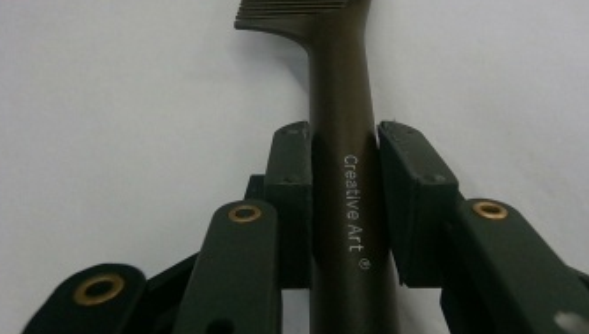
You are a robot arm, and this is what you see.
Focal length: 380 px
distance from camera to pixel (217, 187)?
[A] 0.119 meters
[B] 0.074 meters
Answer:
A
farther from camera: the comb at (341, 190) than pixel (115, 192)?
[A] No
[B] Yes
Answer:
A
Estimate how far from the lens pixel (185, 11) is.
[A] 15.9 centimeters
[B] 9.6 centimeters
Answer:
A
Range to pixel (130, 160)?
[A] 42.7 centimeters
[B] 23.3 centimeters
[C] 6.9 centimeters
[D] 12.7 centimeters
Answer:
D
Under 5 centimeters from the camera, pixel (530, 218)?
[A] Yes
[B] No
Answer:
B
